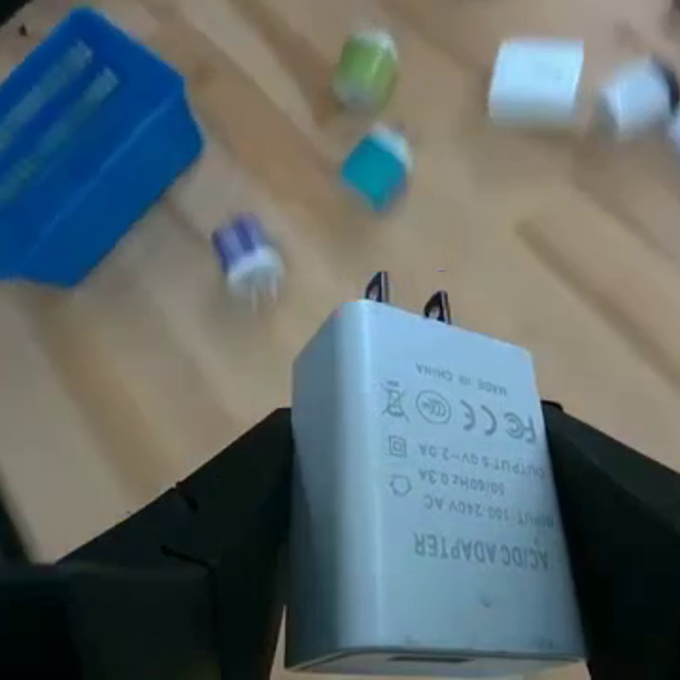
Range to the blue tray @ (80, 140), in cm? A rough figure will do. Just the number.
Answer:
42
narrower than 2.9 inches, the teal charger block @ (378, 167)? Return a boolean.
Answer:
true
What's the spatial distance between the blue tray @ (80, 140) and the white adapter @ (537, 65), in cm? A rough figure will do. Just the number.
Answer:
30
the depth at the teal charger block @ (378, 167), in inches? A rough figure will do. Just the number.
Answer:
13
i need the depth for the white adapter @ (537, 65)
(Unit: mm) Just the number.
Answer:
323
